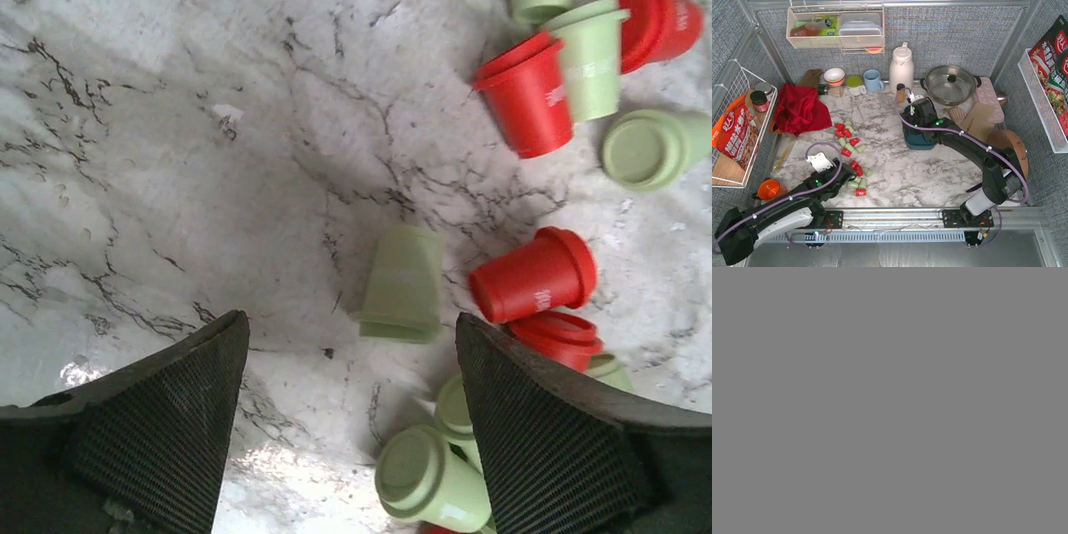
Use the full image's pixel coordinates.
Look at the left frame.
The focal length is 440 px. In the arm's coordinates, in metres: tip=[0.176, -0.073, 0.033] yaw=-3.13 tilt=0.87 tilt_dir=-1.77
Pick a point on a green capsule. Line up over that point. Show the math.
Green capsule: pixel (403, 284)
Spot straight below the gripper: (322, 309)
Gap right in the image ≈ 0.026 m
Gap up in the image ≈ 0.012 m
Image right, in the arm's axes = (cos(yaw), sin(yaw)) = (cos(-3.13), sin(-3.13)) = (-1.000, -0.012)
Image up, in the arm's axes = (-sin(yaw), cos(yaw)) = (0.012, -1.000)
Move = gap right × image right + gap up × image up = 0.026 × (-1.000, -0.012) + 0.012 × (0.012, -1.000) = (-0.026, -0.012) m
Target = tip + move = (0.176, -0.073) + (-0.026, -0.012) = (0.150, -0.085) m
Distance to move = √((-0.026)² + (-0.012)²) = 0.029 m
Lined up before moving (within 0.02 m)? 0.029 ≥ 0.02, so no
